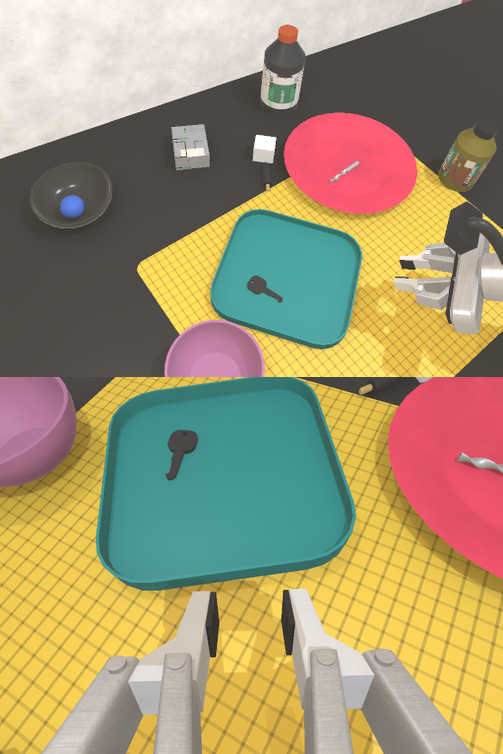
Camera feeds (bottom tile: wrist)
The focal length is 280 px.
estimated 3D distance, the key located at x=180, y=448 to the tray located at x=223, y=487: 2.1 in
range to the key located at x=180, y=448: 8.7 in
lens-to-tray located at x=223, y=487 distance: 8.2 in
range to point x=136, y=569: 7.2 in
point x=451, y=590 depth: 6.7 in
farther of point x=5, y=667 and point x=459, y=409: point x=459, y=409
